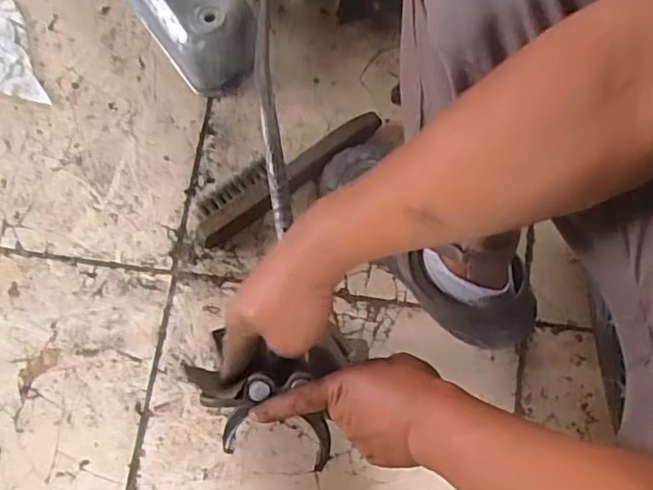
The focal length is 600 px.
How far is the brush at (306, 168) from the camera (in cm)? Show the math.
Edge pixels: (194, 239), (374, 112)
Physical size parallel to the image plane ≈ 25.3 cm
Apparent size = sqrt((374 - 194)^2 + (239 - 112)^2) = 220 px
Depth = focal length * physical size / apparent size = 600 * 25.3 / 220 = 69.0 cm
